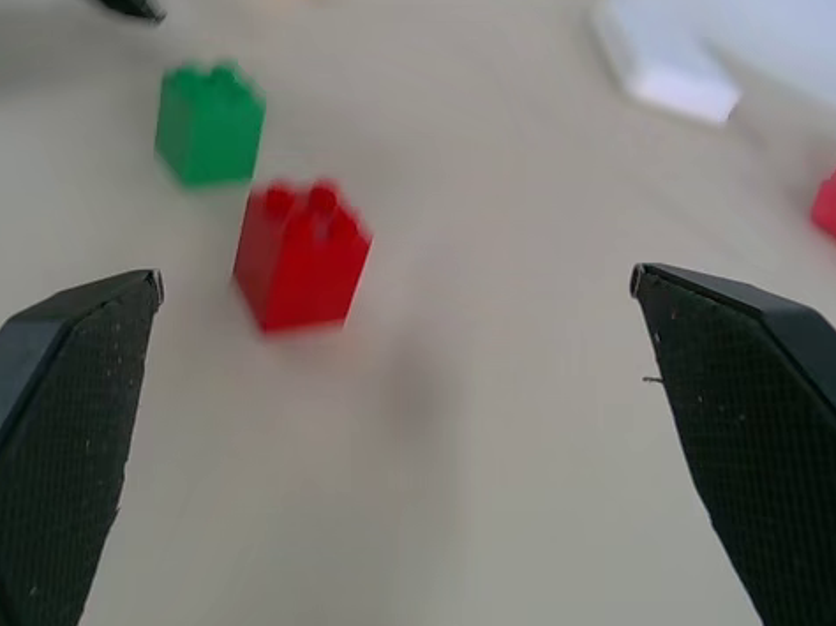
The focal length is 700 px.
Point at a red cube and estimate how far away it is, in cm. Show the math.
Position in the image: (302, 244)
Endpoints: (301, 189), (301, 327)
Size in pixels = 327 − 189 = 138 px
True size ≈ 4.5 cm
Depth = focal length × true size / size in pixels = 700 × 4.5 / 138 = 22.8 cm
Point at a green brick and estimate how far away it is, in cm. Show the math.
Position in the image: (212, 111)
Endpoints: (209, 69), (209, 184)
Size in pixels = 184 − 69 = 115 px
True size ≈ 4.5 cm
Depth = focal length × true size / size in pixels = 700 × 4.5 / 115 = 27.4 cm
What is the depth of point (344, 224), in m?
0.219
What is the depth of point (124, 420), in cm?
8.8
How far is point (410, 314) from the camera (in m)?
0.250
